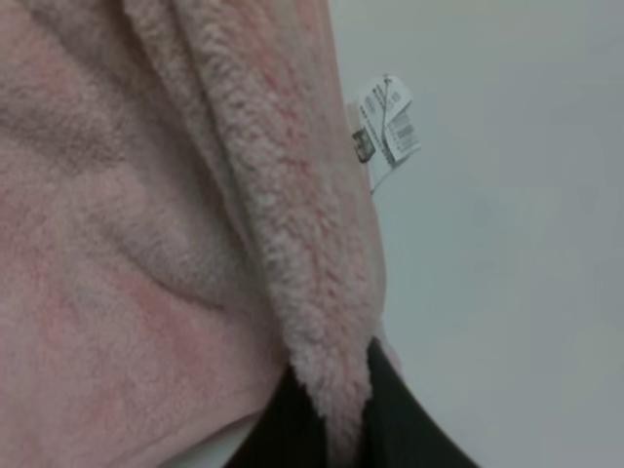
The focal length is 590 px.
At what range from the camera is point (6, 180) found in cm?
17.4

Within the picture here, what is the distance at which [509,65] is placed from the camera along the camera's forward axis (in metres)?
0.204

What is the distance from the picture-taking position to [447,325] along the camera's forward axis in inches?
8.53

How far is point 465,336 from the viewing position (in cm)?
21.9

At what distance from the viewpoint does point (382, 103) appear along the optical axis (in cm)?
19.4

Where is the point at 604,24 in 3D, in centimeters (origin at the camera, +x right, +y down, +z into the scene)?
(10.2, -7.4, 21.1)

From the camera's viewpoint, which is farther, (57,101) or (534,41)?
(534,41)

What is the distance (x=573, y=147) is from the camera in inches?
8.55

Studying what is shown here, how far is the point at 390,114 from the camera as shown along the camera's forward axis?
0.643 feet

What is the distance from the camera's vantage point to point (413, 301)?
0.694ft

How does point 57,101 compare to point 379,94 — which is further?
point 379,94

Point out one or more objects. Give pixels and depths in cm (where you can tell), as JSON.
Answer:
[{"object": "small white tag", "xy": [389, 128], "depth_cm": 19.7}, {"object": "hem", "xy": [293, 245]}]

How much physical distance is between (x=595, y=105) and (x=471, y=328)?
0.092 metres

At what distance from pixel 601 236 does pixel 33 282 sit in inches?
7.81

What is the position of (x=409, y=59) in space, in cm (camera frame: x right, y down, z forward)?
(3.1, -5.7, 19.4)

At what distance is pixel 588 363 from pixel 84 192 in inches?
7.69

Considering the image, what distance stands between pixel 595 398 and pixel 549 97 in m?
0.121
